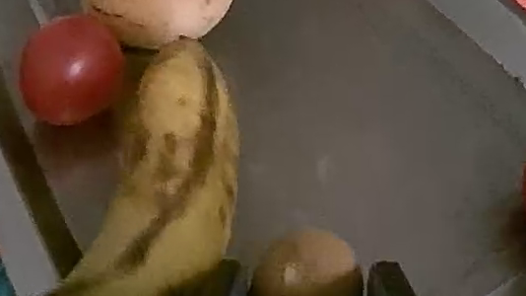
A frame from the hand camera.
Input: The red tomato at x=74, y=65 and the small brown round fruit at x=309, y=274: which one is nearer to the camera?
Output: The small brown round fruit
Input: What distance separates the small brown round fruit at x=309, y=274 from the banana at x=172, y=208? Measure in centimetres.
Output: 3.3cm
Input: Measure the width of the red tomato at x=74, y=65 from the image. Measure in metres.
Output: 0.031m
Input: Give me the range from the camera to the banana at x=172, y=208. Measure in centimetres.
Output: 15.5cm
